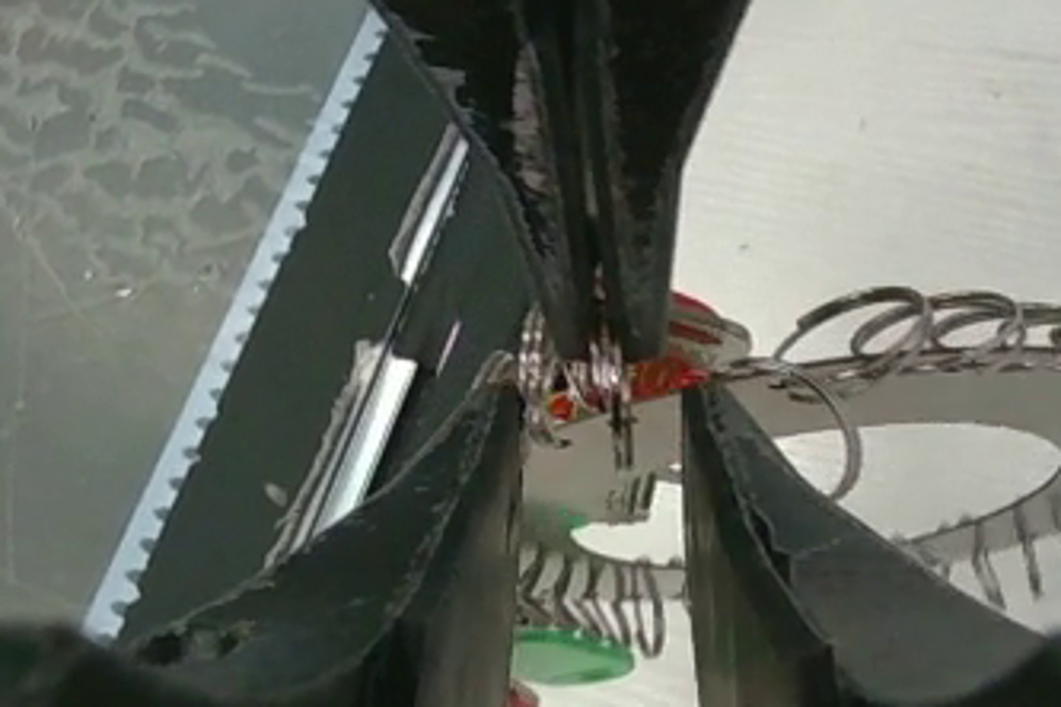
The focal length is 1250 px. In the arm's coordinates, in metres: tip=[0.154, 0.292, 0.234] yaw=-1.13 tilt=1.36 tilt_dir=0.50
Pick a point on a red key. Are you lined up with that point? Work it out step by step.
Red key: pixel (565, 402)
Where the gripper would land, going straight down: (602, 405)
Error right in the image ~ -0.006 m
Error up in the image ~ 0.003 m
Image right, in the arm's axes = (cos(yaw), sin(yaw)) = (cos(-1.13), sin(-1.13)) = (0.427, -0.904)
Image up, in the arm's axes = (-sin(yaw), cos(yaw)) = (0.904, 0.427)
Move = error right * image right + error up * image up = -0.006 * (0.427, -0.904) + 0.003 * (0.904, 0.427) = (0.000, 0.007) m
New position = tip + move = (0.154, 0.292) + (0.000, 0.007) = (0.154, 0.299) m
Distance to move = sqrt(0.000**2 + 0.007**2) = 0.007 m
Lined up (within 0.02 m)? 0.007 < 0.02, so yes
